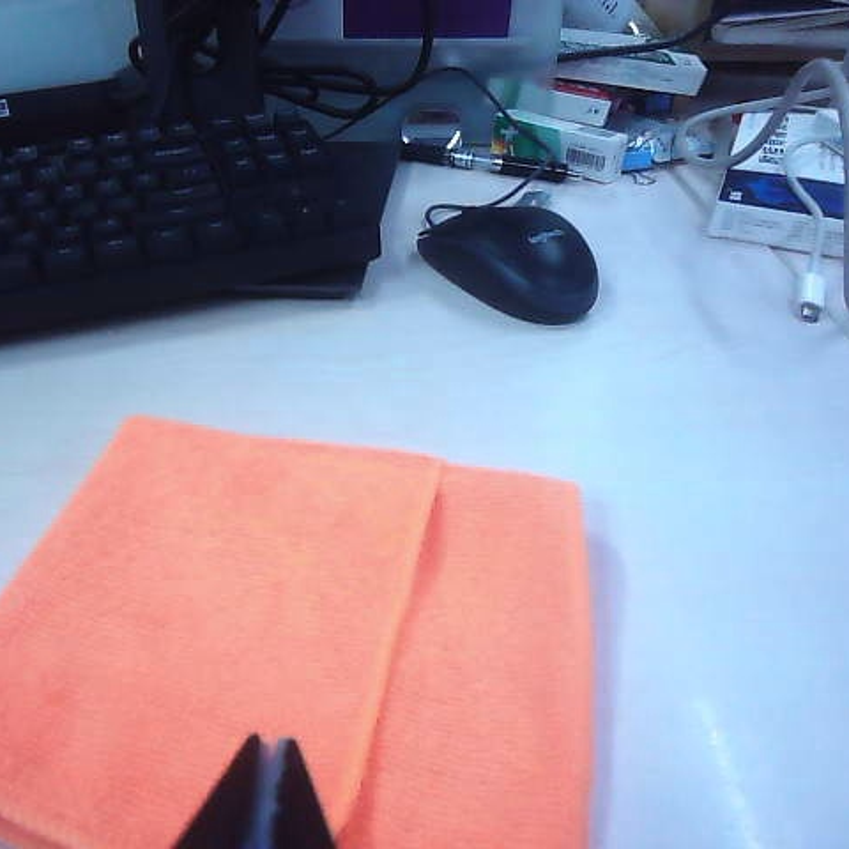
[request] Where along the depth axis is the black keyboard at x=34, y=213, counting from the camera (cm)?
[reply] Depth: 40.7 cm.
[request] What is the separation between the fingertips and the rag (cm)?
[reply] Looks like 14.3 cm.
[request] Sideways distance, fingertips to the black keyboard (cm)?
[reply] Close to 15.3 cm left.
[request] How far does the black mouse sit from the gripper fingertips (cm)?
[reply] I estimate 33.3 cm.
